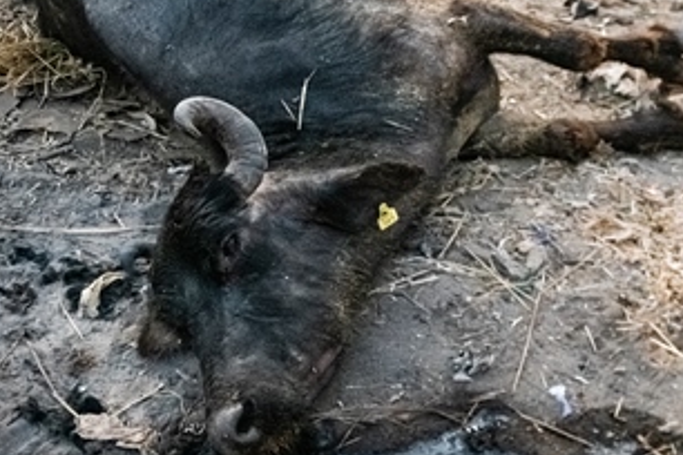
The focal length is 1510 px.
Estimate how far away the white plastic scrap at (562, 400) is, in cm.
445.3
